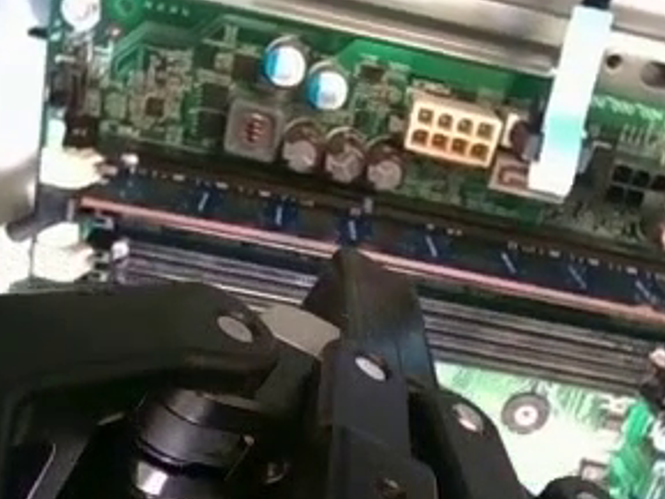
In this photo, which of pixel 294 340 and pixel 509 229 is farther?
pixel 509 229

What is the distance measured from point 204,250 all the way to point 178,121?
2.8 centimetres

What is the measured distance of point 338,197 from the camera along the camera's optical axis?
0.647ft

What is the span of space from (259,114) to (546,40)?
0.214 feet

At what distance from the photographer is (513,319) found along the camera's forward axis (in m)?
0.211

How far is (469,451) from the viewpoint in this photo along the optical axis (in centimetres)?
11.4

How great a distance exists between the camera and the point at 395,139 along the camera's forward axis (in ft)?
0.649

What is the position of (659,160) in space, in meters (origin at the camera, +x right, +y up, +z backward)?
(0.072, 0.019, -0.204)

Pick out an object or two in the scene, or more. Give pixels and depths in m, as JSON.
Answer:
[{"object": "ram", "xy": [562, 266], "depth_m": 0.191}]

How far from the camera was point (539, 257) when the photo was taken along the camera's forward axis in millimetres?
192

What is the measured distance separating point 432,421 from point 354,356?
0.044ft

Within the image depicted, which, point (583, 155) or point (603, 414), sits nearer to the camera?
point (583, 155)

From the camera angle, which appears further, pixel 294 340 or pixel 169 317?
pixel 294 340

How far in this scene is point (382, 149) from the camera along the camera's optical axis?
0.638ft

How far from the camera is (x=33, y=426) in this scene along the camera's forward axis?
85 mm

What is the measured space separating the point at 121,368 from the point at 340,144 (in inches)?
4.18

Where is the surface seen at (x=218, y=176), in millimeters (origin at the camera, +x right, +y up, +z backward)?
(-24, 15, -195)

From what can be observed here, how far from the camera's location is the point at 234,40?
194 millimetres
